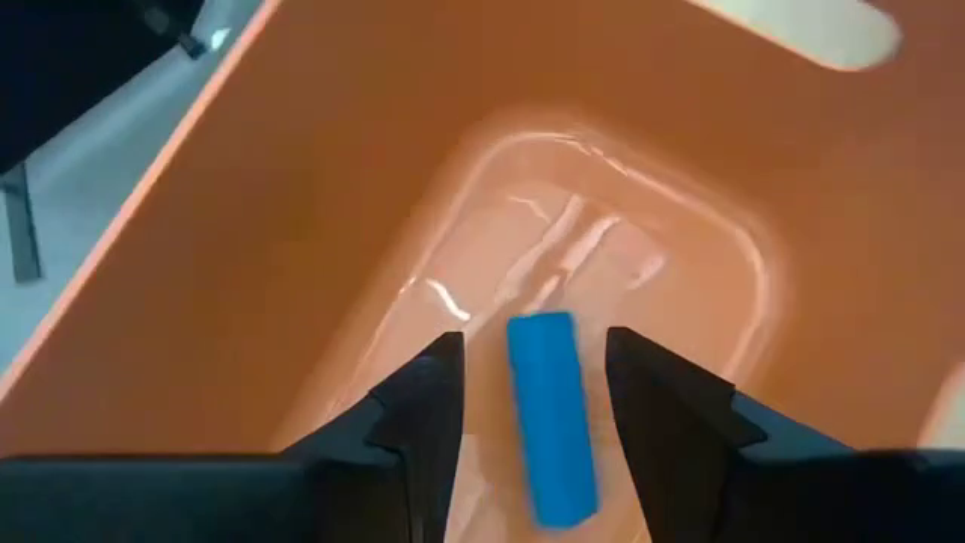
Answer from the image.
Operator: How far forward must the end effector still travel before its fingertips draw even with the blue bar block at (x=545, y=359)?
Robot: ~5cm
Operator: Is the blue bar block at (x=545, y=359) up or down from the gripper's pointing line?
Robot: down
